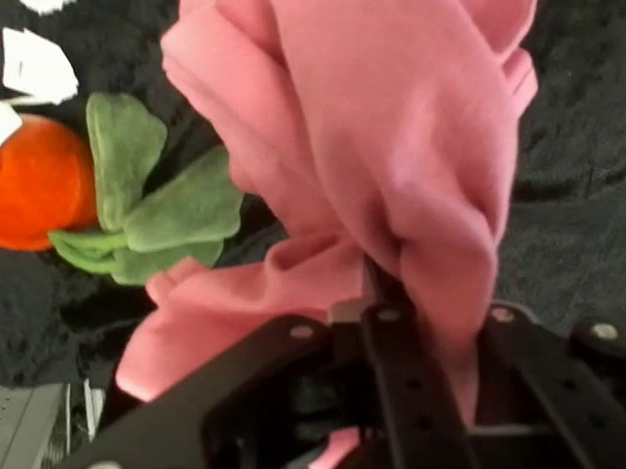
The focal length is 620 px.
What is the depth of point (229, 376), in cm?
10.6
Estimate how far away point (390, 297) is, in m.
0.139
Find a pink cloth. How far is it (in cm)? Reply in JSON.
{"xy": [380, 67], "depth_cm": 11.9}
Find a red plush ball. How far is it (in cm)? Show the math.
Position in the image: (25, 180)
Endpoints: (19, 128), (30, 250)
Size in the image = √((30 - 19)² + (250 - 128)²) = 122 px
Real size ≈ 6.7 cm
Depth = focal length × real size / size in the image = 620 × 6.7 / 122 = 34.0 cm
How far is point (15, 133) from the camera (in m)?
0.319
